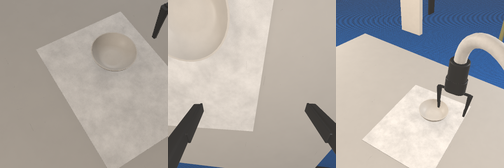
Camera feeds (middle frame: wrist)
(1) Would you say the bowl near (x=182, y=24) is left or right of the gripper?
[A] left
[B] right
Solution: A
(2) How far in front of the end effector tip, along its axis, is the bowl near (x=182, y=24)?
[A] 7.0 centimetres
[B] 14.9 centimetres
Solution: B
